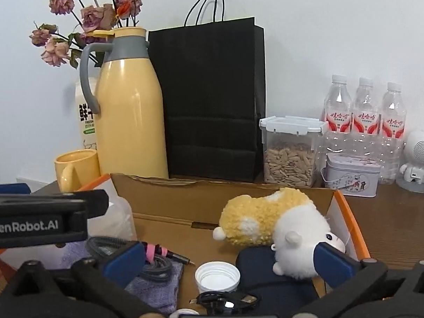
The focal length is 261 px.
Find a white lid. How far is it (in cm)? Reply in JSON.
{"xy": [217, 275], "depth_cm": 22.6}
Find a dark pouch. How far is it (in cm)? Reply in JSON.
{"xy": [274, 283], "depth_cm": 21.1}
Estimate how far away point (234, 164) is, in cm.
52.4
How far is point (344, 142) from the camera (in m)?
0.502
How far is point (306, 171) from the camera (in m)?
0.465
